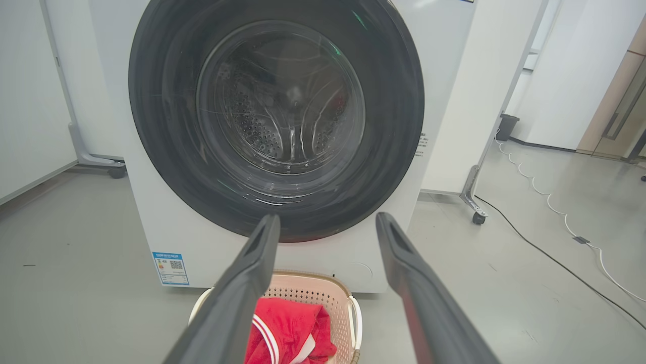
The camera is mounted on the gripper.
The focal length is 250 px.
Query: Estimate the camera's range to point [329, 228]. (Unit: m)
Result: approximately 0.482m
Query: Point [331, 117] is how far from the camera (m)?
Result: approximately 0.449m
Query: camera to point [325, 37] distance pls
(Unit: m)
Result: approximately 0.363m
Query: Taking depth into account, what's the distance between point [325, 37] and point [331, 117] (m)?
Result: approximately 0.127m
